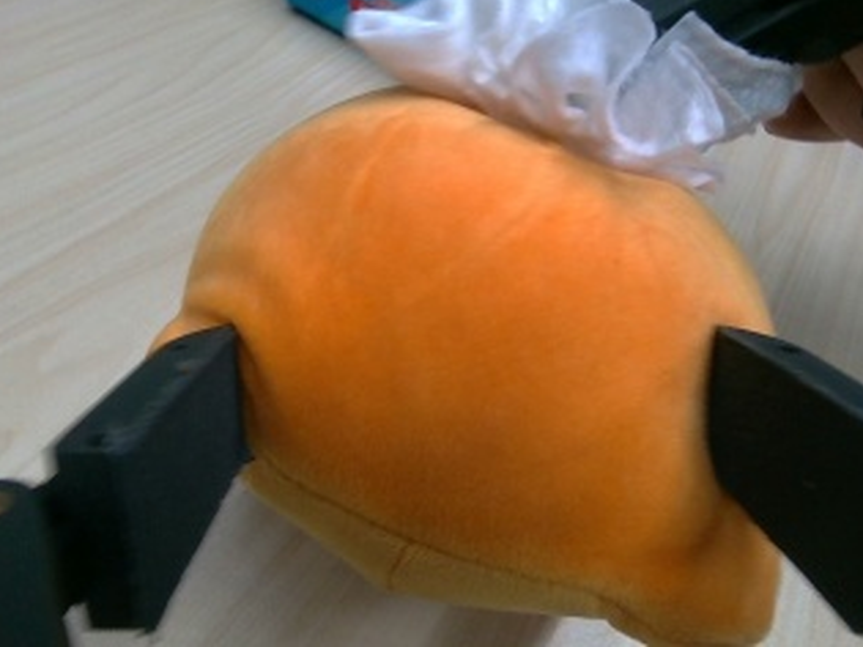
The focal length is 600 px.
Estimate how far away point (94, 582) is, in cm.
6.2
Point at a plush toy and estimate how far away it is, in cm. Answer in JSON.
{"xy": [472, 286], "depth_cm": 8.4}
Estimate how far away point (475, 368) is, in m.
0.084
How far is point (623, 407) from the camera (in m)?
0.084
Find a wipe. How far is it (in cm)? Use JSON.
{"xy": [554, 58], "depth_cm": 10.2}
